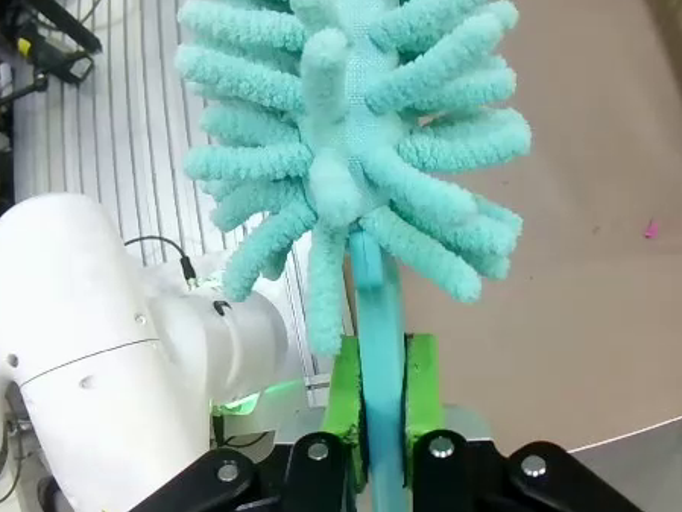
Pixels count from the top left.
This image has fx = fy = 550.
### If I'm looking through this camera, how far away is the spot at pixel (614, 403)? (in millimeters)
506 millimeters

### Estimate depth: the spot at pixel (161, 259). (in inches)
28.9 inches

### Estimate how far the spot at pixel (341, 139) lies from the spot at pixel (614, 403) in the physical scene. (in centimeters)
52.5 centimeters

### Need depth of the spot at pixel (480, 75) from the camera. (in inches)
3.9 inches

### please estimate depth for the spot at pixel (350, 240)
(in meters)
0.109 meters

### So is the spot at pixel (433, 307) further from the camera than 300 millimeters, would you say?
Yes

